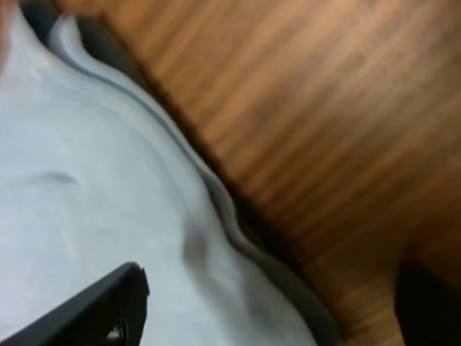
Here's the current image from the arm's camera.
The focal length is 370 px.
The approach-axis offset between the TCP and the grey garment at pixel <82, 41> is 0.037 m.
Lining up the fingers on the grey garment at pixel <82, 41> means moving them 0.054 m to the left and 0.055 m up.
